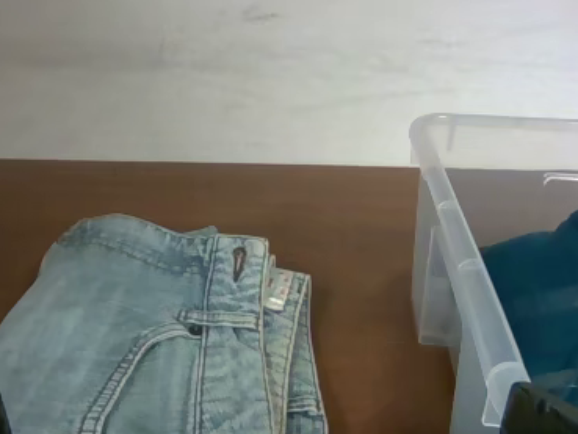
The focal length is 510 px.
From the camera's perspective, does the hand sit right or left of the container at (514, 169)?
left

For the light blue jeans at (144, 364) to reach the container at (514, 169), which vertical direction in the image does it need to move?
up

In this image, should the gripper shift left or right to narrow the gap between itself and the light blue jeans at (144, 364)?
left

